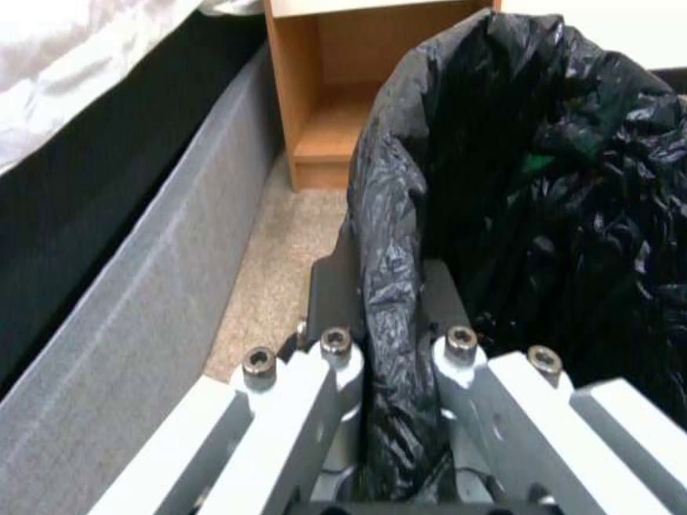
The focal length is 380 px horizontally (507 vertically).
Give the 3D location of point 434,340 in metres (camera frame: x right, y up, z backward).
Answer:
(0.023, -0.016, -0.099)

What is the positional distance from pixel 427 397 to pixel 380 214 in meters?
0.041

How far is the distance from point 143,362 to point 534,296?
0.423 meters

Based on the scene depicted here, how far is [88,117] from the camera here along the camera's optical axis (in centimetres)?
40.5

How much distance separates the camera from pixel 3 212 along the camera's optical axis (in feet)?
1.065

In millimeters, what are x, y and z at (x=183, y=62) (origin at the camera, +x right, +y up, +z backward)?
(-248, 228, -587)

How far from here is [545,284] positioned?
209mm

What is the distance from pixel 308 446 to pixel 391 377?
0.025 meters

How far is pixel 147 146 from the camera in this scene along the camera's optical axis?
511 mm

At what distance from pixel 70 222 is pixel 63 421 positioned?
0.151 metres

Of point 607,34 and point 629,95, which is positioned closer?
point 629,95

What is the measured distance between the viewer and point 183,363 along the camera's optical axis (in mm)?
524

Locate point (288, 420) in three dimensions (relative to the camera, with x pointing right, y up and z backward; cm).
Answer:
(-1.1, -2.4, -7.4)

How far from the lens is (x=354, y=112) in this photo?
90.4 centimetres

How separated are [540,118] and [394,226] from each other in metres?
0.114

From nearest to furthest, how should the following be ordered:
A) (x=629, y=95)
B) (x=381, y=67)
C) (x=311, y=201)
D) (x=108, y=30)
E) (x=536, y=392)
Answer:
1. (x=536, y=392)
2. (x=629, y=95)
3. (x=108, y=30)
4. (x=311, y=201)
5. (x=381, y=67)

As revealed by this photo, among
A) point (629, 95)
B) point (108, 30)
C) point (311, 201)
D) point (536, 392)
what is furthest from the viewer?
point (311, 201)

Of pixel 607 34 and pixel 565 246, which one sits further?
pixel 607 34

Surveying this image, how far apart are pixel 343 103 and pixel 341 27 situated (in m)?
0.150

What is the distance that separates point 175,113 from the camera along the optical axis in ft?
1.878

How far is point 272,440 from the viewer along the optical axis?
0.231 ft

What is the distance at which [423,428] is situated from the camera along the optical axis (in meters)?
0.089
